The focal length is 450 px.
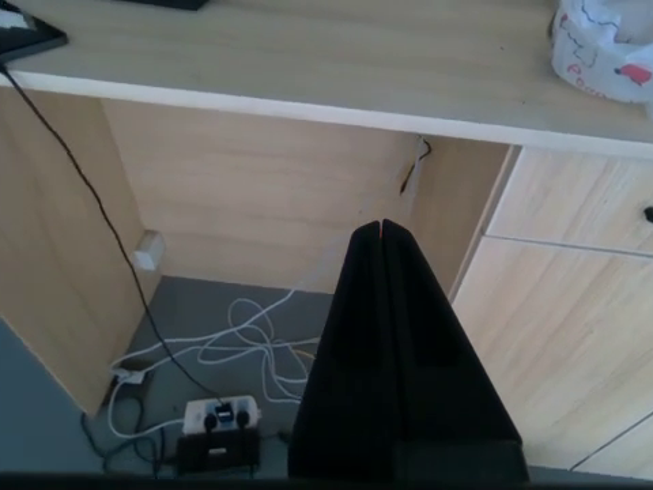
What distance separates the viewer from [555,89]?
1.585ft

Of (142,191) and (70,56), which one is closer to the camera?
(70,56)

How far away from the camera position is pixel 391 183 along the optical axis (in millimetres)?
1066

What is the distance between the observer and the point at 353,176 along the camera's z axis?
1.068m

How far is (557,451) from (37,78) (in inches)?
44.01

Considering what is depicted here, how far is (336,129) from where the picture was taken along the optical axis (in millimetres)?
983

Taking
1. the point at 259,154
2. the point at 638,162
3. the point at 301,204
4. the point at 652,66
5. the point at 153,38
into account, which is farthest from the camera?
the point at 301,204

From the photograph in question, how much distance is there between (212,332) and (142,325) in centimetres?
20.1

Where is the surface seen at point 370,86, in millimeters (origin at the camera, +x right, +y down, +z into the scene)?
(47, -161, 465)

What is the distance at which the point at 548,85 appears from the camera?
1.599ft

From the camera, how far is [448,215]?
691 mm

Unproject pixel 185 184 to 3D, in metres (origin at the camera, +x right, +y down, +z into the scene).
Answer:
(-0.341, -0.147, 1.144)

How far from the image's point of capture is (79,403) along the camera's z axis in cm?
108.7

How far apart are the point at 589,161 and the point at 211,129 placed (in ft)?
2.590

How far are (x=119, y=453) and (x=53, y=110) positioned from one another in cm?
77.7

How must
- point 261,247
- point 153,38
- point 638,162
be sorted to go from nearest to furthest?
1. point 638,162
2. point 153,38
3. point 261,247

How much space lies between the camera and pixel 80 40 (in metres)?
0.502

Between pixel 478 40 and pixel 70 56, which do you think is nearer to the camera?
pixel 70 56

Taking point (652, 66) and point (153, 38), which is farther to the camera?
point (153, 38)

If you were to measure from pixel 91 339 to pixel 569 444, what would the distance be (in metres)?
1.099

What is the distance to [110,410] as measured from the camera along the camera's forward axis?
116.0cm

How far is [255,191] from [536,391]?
761 millimetres

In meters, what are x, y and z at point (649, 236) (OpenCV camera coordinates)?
(0.375, -0.010, 0.504)
